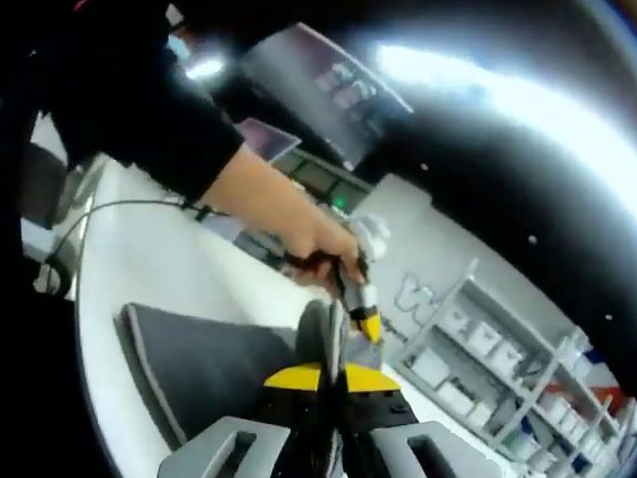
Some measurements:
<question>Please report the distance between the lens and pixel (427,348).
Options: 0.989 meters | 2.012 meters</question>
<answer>2.012 meters</answer>
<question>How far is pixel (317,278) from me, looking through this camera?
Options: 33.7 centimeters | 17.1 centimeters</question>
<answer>33.7 centimeters</answer>
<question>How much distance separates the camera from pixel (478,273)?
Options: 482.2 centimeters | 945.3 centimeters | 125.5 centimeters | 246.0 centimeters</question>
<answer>246.0 centimeters</answer>
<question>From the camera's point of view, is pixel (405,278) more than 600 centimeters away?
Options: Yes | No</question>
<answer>No</answer>
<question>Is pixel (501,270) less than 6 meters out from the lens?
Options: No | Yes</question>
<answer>Yes</answer>
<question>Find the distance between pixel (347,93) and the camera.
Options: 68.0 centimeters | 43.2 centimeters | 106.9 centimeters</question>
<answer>68.0 centimeters</answer>
